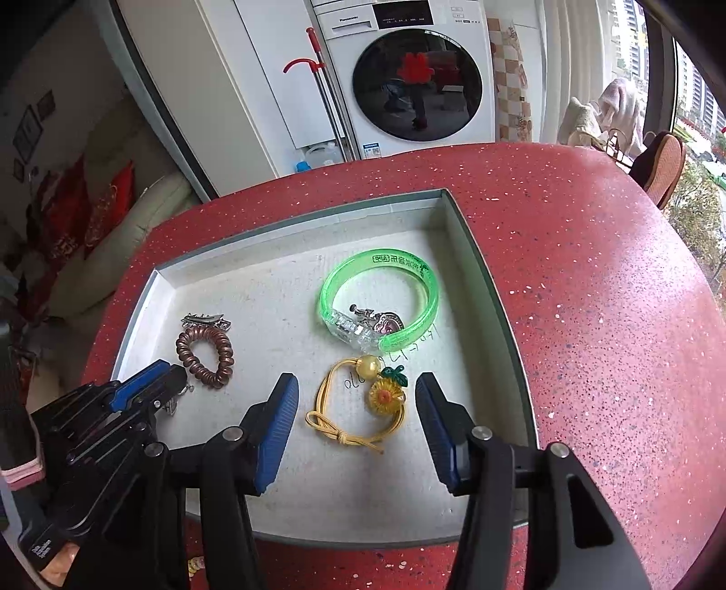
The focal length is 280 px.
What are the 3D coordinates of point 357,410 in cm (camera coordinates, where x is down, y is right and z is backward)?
(5.5, 0.1, -14.7)

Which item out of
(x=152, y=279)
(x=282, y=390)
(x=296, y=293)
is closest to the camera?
(x=282, y=390)

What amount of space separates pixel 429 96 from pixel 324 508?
1180mm

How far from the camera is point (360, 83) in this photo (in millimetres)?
778

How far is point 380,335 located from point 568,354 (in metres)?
0.121

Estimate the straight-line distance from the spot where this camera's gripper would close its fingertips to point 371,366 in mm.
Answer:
22

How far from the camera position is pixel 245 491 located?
0.205 ft

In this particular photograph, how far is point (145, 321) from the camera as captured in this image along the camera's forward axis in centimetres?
21.9

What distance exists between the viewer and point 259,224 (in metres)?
0.286

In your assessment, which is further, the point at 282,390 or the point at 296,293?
the point at 296,293

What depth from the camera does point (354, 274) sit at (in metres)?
0.202

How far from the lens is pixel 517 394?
0.107 m

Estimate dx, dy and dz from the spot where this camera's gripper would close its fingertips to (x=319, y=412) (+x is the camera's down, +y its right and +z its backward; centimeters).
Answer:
(2.1, -2.1, -1.9)

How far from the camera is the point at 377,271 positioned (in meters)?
0.200

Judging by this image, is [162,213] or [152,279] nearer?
[152,279]

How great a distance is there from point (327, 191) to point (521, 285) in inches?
8.70

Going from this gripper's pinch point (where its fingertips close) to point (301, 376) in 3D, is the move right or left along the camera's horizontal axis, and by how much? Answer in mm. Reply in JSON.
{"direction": "left", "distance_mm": 35}

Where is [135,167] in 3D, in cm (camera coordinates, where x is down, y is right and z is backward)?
(-69.4, -106.8, -90.4)

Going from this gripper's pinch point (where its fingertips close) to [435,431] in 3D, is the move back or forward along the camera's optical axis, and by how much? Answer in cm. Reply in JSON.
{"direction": "back", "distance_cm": 4.4}

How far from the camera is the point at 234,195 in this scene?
0.356 meters

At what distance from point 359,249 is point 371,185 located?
102 millimetres

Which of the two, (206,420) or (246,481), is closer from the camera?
(246,481)

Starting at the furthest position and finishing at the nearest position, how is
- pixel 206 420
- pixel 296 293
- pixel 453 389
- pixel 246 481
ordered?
pixel 296 293
pixel 206 420
pixel 453 389
pixel 246 481

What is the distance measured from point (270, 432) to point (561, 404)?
0.150 metres

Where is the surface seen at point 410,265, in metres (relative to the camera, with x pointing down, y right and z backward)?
(-0.030, 0.038, -0.186)

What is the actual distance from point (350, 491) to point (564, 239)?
0.787 ft

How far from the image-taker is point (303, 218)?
0.210 m
